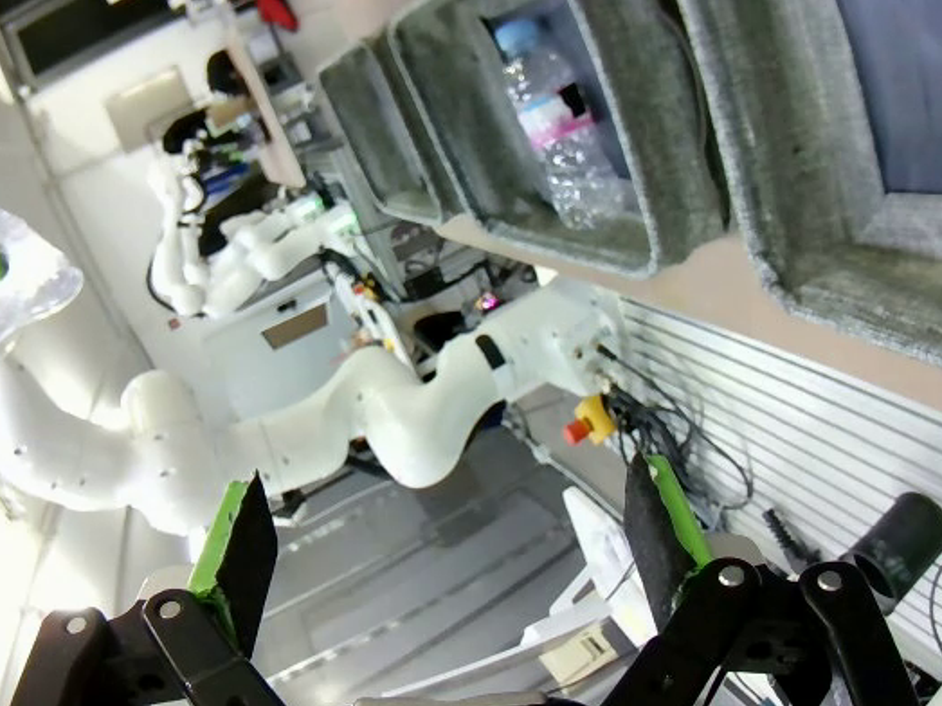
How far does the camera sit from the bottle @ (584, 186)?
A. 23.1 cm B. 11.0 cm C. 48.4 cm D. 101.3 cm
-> C
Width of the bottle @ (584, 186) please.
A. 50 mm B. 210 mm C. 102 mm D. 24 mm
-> A
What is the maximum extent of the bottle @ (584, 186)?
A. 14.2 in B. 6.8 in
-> B
